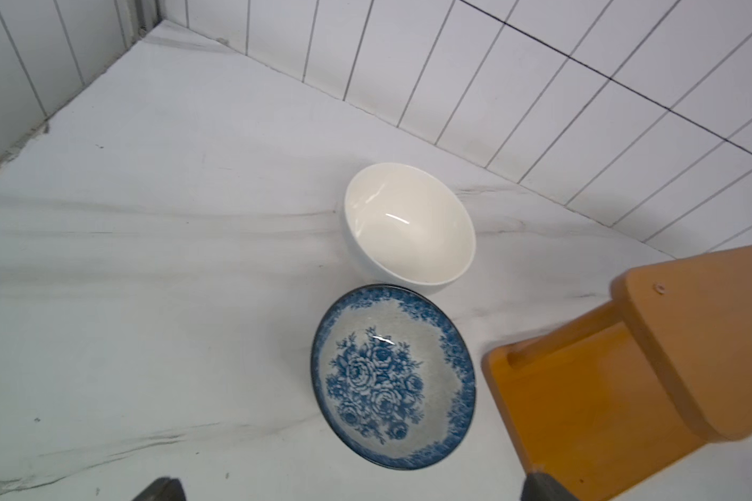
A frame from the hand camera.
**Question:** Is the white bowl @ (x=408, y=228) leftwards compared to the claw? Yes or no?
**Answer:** No.

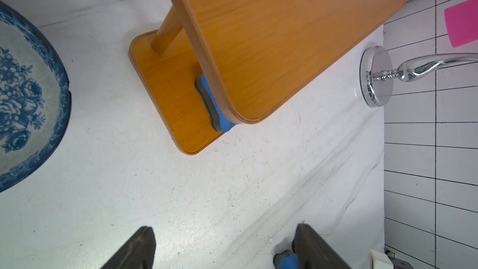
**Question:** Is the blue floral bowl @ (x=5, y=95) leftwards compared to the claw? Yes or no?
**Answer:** Yes.

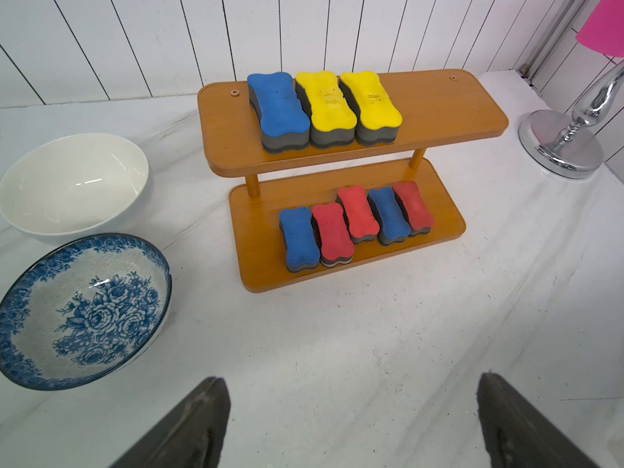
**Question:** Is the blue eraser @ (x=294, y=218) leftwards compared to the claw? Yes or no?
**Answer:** Yes.

